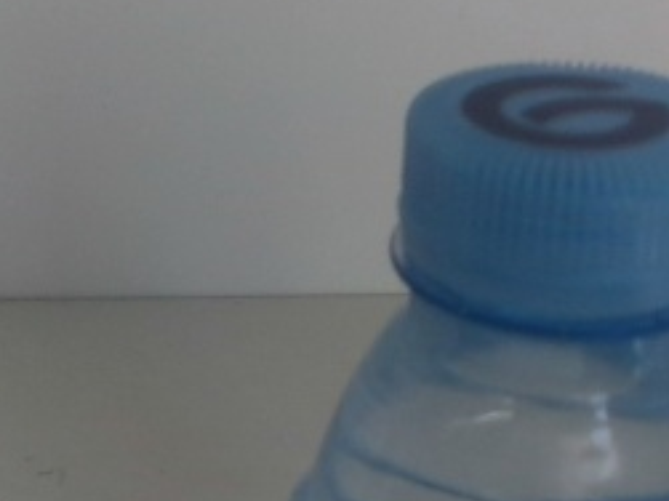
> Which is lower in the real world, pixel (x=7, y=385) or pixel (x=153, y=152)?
Pixel (x=7, y=385)
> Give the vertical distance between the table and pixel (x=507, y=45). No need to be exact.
9 centimetres
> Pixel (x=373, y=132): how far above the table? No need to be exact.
6 centimetres
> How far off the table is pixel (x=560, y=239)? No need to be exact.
3 centimetres
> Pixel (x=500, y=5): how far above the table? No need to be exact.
10 centimetres
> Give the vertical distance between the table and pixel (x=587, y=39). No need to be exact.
9 centimetres
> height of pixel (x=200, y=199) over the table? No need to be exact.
3 centimetres
